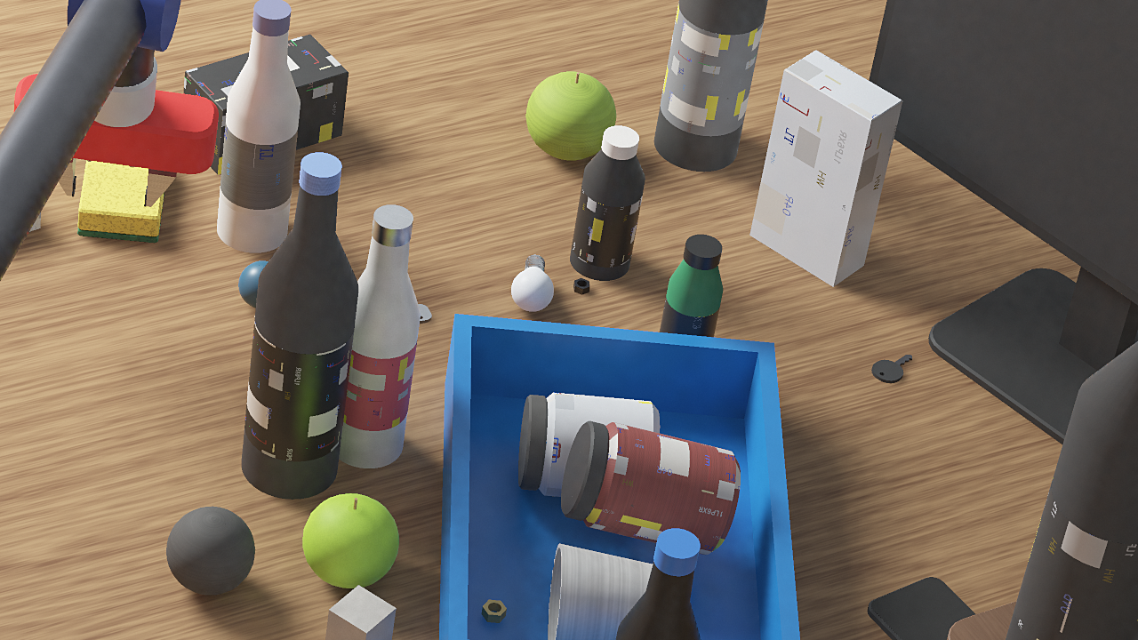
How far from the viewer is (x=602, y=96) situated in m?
3.098

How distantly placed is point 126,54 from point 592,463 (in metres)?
0.462

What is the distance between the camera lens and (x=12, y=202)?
2.390 metres

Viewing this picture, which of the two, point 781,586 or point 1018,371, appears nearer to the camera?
point 781,586

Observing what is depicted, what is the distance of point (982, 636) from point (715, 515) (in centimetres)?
29.2

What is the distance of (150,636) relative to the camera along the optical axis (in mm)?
2619

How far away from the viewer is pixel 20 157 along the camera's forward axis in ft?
7.965

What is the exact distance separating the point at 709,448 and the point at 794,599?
143 mm

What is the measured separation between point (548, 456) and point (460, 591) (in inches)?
7.31

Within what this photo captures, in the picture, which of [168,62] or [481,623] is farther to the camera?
[168,62]

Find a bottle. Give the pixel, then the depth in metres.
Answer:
(301,347), 2.651 metres

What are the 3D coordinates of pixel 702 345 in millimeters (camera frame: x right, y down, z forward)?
(108, 20, 2842)

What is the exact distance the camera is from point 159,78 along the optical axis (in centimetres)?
314.7

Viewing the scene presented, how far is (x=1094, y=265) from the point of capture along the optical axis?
2.927m

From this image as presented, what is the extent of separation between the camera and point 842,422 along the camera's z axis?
2907mm

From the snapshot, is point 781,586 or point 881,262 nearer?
point 781,586

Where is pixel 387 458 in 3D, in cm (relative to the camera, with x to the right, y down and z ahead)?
(-14.4, 10.9, 279.0)

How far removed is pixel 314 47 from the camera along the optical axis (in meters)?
3.092
